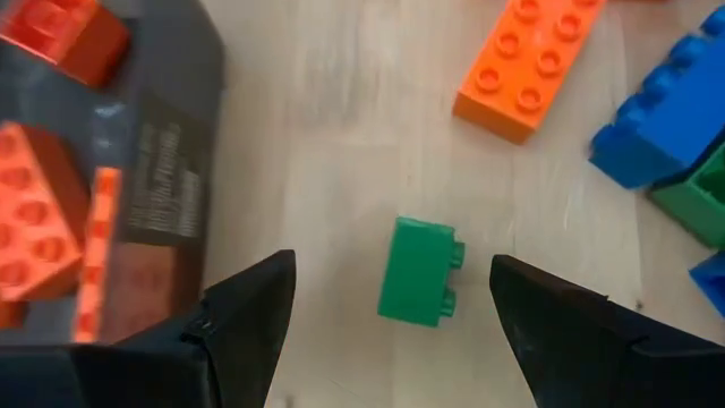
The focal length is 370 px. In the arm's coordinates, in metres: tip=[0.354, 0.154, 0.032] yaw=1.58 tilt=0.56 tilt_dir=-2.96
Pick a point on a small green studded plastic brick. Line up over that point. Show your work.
Small green studded plastic brick: at (420, 272)
Spot straight below the gripper: (399, 272)
Gap right in the image ≈ 0.007 m
Gap up in the image ≈ 0.000 m
Image right, in the arm's axes = (cos(yaw), sin(yaw)) = (cos(1.58), sin(1.58)) = (-0.009, 1.000)
Image up, in the arm's axes = (-sin(yaw), cos(yaw)) = (-1.000, -0.009)
Move = gap right × image right + gap up × image up = 0.007 × (-0.009, 1.000) + 0.000 × (-1.000, -0.009) = (0.000, 0.007) m
New position = tip + move = (0.354, 0.154) + (0.000, 0.007) = (0.354, 0.161) m
Distance to move = √(0.000² + 0.007²) = 0.007 m
Lined up before the move (within 0.02 m)? 0.007 < 0.02, so yes
